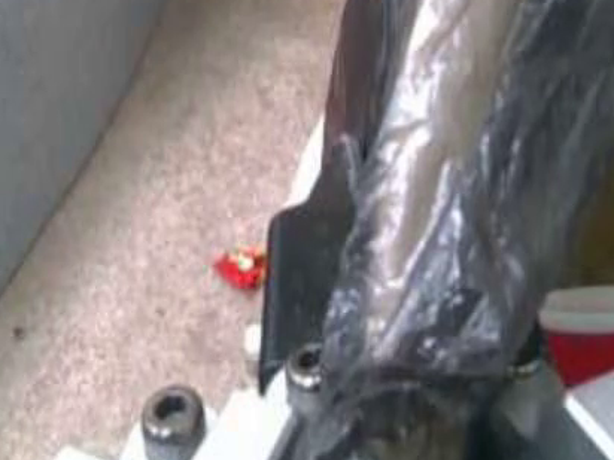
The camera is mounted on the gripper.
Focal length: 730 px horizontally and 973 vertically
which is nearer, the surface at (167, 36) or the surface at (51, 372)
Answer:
the surface at (51, 372)
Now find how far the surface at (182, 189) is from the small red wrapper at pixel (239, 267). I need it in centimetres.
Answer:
approx. 12.2cm
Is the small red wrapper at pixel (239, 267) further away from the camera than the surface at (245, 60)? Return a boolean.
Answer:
false
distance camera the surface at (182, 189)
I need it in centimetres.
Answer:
approx. 75.8cm
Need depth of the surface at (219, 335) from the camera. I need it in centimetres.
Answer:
approx. 64.6cm
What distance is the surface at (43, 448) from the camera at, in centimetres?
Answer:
approx. 60.6cm
